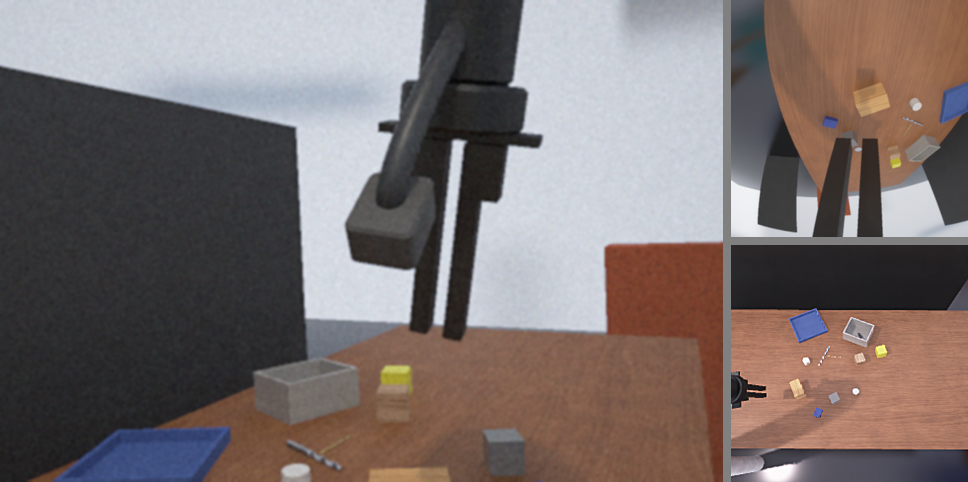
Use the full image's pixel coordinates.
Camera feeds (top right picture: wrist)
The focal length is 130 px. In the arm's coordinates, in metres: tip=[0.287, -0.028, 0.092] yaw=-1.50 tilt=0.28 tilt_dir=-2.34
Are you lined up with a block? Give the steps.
Block: at (871, 99)
Where the gripper would land: (846, 64)
Error right in the image ≈ 0.038 m
Error up in the image ≈ -0.057 m
Image right, in the arm's axes = (cos(yaw), sin(yaw)) = (cos(-1.50), sin(-1.50)) = (0.071, -0.997)
Image up, in the arm's axes = (-sin(yaw), cos(yaw)) = (0.997, 0.071)
Move = error right × image right + error up × image up = 0.038 × (0.071, -0.997) + (-0.057) × (0.997, 0.071) = (-0.054, -0.042) m
Goal = tip + move = (0.287, -0.028) + (-0.054, -0.042) = (0.233, -0.070) m
Length of the move = √((-0.054)² + (-0.042)²) = 0.068 m
Lined up (within 0.02 m)? 0.068 ≥ 0.02, so no
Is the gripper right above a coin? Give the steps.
Coin: at (858, 149)
Where the gripper would land: (846, 64)
Error right in the image ≈ 0.005 m
Error up in the image ≈ -0.292 m
Image right, in the arm's axes = (cos(yaw), sin(yaw)) = (cos(-1.50), sin(-1.50)) = (0.071, -0.997)
Image up, in the arm's axes = (-sin(yaw), cos(yaw)) = (0.997, 0.071)
Move = error right × image right + error up × image up = 0.005 × (0.071, -0.997) + (-0.292) × (0.997, 0.071) = (-0.291, -0.026) m
Goal = tip + move = (0.287, -0.028) + (-0.291, -0.026) = (-0.004, -0.054) m
Length of the move = √((-0.291)² + (-0.026)²) = 0.292 m
Lined up (within 0.02 m)? 0.292 ≥ 0.02, so no
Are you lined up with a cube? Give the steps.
Cube: at (852, 136)
Where the gripper would land: (846, 64)
Error right in the image ≈ -0.006 m, after correcting for the viewing angle (in raw pixels, the point is right of the landing spot)
Error up in the image ≈ -0.187 m
Image right, in the arm's axes = (cos(yaw), sin(yaw)) = (cos(-1.50), sin(-1.50)) = (0.071, -0.997)
Image up, in the arm's axes = (-sin(yaw), cos(yaw)) = (0.997, 0.071)
Move = error right × image right + error up × image up = -0.006 × (0.071, -0.997) + (-0.187) × (0.997, 0.071) = (-0.187, -0.007) m
Goal = tip + move = (0.287, -0.028) + (-0.187, -0.007) = (0.100, -0.035) m
Length of the move = √((-0.187)² + (-0.007)²) = 0.187 m
Lined up (within 0.02 m)? 0.187 ≥ 0.02, so no
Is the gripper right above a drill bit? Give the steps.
Drill bit: at (914, 121)
Where the gripper would land: (846, 64)
Error right in the image ≈ 0.176 m
Error up in the image ≈ -0.186 m
Image right, in the arm's axes = (cos(yaw), sin(yaw)) = (cos(-1.50), sin(-1.50)) = (0.071, -0.997)
Image up, in the arm's axes = (-sin(yaw), cos(yaw)) = (0.997, 0.071)
Move = error right × image right + error up × image up = 0.176 × (0.071, -0.997) + (-0.186) × (0.997, 0.071) = (-0.173, -0.189) m
Goal = tip + move = (0.287, -0.028) + (-0.173, -0.189) = (0.114, -0.217) m
Length of the move = √((-0.173)² + (-0.189)²) = 0.256 m
Lined up (within 0.02 m)? 0.256 ≥ 0.02, so no
